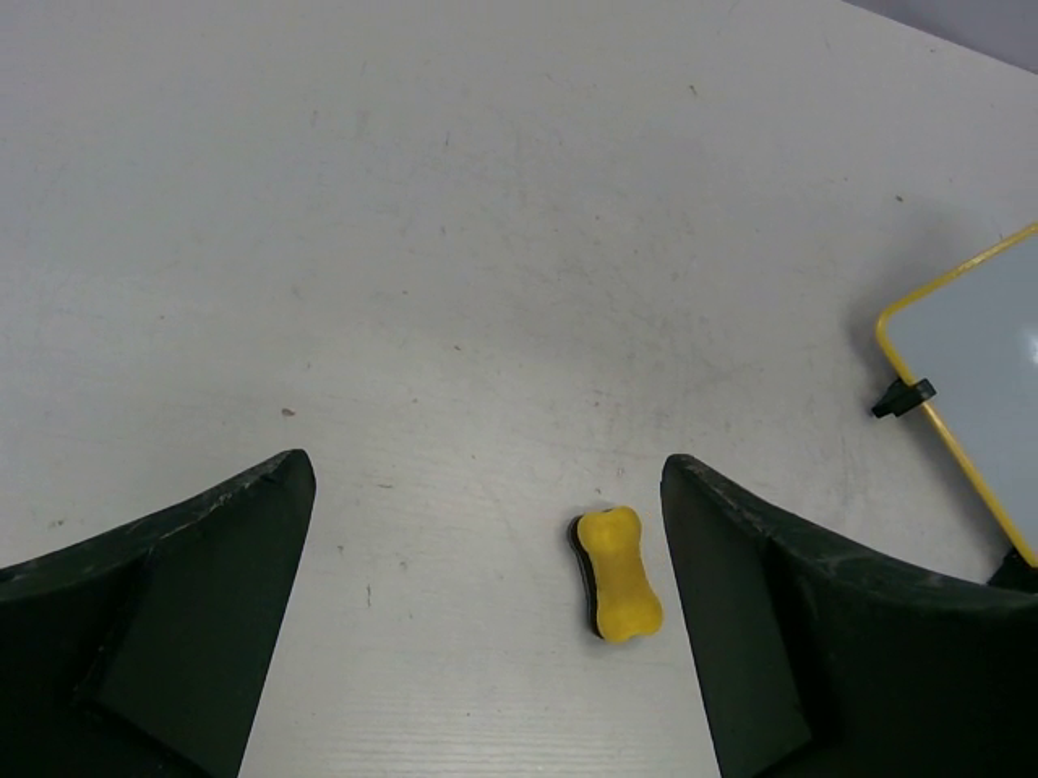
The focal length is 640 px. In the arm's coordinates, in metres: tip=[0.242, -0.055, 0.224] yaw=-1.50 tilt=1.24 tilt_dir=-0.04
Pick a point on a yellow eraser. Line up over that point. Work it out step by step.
Yellow eraser: at (628, 611)
Where the gripper would land: (379, 553)
Offset right in the picture: about 0.136 m
Offset up in the picture: about -0.030 m
Picture right, in the arm's axes = (cos(yaw), sin(yaw)) = (cos(-1.50), sin(-1.50)) = (0.071, -0.997)
Picture up, in the arm's axes = (-sin(yaw), cos(yaw)) = (0.997, 0.071)
Move = offset right * picture right + offset up * picture up = 0.136 * (0.071, -0.997) + (-0.030) * (0.997, 0.071) = (-0.020, -0.138) m
New position = tip + move = (0.242, -0.055) + (-0.020, -0.138) = (0.222, -0.193) m
Distance to move = sqrt((-0.020)^2 + (-0.138)^2) = 0.139 m
Already lined up (within 0.02 m)? 0.139 >= 0.02, so no
